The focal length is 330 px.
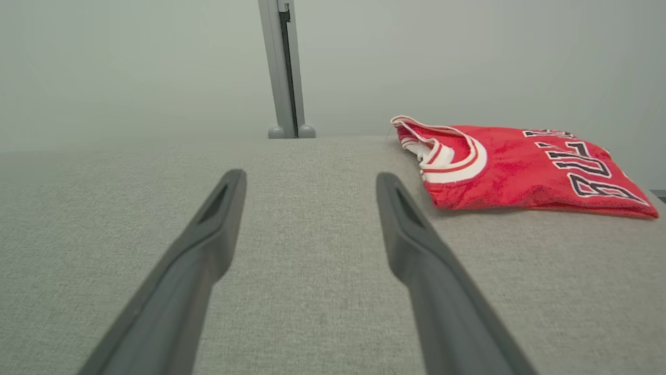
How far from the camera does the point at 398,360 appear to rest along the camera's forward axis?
0.213m

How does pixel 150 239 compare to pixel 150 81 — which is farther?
pixel 150 81

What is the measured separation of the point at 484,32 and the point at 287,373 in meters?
0.651

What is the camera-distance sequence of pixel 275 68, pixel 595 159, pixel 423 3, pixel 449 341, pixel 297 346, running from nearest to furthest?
1. pixel 449 341
2. pixel 297 346
3. pixel 595 159
4. pixel 423 3
5. pixel 275 68

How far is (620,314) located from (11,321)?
43.9cm

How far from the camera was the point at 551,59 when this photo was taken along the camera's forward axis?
24.92 inches

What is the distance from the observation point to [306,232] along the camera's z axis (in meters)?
0.296

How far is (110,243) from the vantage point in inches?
11.55

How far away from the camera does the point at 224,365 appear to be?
0.210m

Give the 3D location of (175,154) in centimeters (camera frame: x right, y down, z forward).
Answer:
(-21.8, -4.6, 44.2)

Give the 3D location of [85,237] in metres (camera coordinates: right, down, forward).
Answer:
(-0.235, 0.048, 0.301)

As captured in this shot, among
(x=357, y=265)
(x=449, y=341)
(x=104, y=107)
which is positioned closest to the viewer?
(x=449, y=341)

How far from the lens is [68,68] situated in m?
0.682

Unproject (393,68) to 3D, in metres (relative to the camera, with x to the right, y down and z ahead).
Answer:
(0.122, -0.242, 0.660)

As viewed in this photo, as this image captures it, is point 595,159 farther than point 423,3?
No

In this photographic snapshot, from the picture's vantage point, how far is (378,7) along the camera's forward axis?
0.592 m

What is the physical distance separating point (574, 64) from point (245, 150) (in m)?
0.645

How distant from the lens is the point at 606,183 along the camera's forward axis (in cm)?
32.8

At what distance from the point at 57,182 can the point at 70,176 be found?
1.7 cm

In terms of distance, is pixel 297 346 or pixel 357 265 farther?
pixel 357 265

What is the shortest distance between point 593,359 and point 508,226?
11.3 centimetres

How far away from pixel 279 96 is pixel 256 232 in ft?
1.569

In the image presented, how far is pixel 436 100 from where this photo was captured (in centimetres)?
69.7
